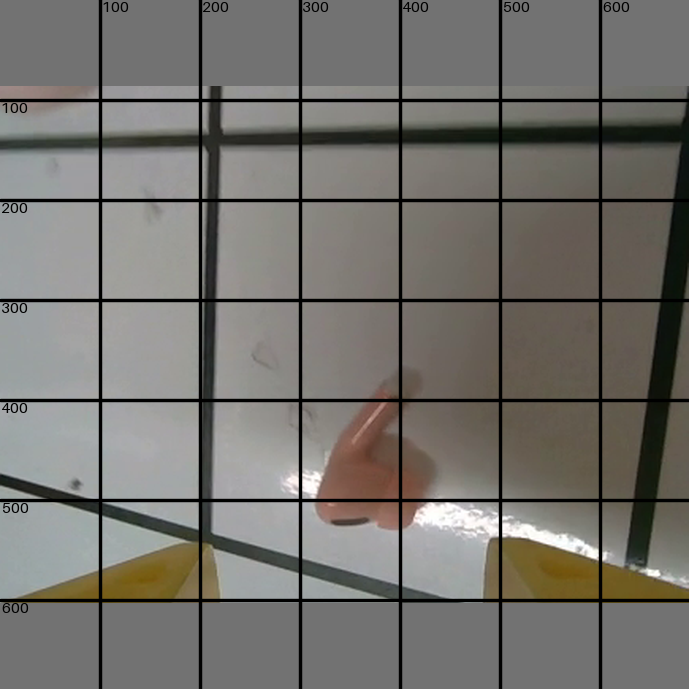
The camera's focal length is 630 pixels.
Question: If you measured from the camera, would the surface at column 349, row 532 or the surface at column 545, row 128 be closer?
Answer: the surface at column 545, row 128

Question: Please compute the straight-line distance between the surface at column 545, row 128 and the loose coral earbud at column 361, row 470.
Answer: 3.1 in

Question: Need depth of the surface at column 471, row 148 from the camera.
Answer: 4.9 in

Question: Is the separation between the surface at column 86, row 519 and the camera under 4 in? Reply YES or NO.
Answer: NO

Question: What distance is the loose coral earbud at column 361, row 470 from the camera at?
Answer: 5.5 in

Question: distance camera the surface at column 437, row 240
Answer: 5.1 in

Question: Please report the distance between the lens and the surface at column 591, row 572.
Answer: 3.0 in

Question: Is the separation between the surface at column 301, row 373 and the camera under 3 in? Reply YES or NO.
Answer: NO

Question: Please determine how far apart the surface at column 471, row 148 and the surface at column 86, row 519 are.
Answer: 5.7 in

